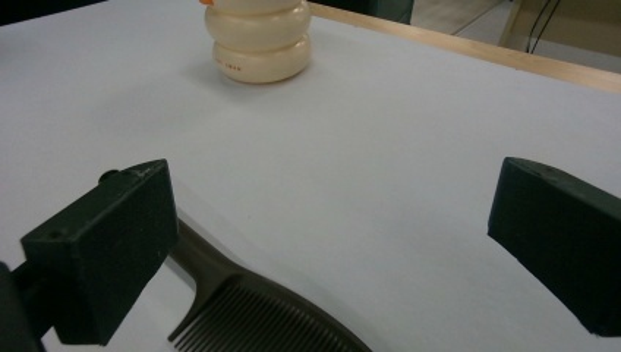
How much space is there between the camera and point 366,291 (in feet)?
0.536

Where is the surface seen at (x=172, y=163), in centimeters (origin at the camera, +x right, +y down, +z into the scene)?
(-10.3, -0.9, 23.7)

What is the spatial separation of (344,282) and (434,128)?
0.156 meters

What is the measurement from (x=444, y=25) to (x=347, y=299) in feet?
8.649

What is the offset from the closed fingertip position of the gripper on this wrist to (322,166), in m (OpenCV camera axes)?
(0.000, -0.013, 0.119)

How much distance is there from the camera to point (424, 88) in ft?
1.004

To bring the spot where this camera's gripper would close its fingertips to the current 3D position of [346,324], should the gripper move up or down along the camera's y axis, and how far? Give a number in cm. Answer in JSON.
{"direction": "down", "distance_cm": 6.5}

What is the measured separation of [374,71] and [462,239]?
21.1 centimetres

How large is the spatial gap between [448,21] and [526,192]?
2.764 m

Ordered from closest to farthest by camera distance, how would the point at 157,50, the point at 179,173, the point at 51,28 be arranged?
the point at 179,173 < the point at 157,50 < the point at 51,28

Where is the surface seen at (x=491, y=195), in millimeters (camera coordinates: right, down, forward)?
(118, 13, 206)

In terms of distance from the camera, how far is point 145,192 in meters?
0.074

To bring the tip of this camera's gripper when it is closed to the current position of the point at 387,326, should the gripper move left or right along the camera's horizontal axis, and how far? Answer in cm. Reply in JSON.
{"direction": "right", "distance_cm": 2.8}

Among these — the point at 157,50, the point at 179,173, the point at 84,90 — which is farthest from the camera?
the point at 157,50

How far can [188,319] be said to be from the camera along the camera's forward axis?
0.149m

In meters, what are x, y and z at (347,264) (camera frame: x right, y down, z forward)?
(0.021, 0.049, 0.175)

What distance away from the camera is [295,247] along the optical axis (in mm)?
183

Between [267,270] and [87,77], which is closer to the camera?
[267,270]

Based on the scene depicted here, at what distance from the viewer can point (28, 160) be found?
245 mm

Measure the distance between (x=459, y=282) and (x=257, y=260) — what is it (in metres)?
0.108

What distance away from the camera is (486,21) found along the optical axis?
7.725 ft

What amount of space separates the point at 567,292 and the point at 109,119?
326 mm

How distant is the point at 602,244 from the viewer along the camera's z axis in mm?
63

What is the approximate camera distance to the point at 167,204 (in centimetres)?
8.4

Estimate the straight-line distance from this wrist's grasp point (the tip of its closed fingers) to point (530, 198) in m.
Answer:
0.057

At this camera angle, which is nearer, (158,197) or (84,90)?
(158,197)

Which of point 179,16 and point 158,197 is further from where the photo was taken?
point 179,16
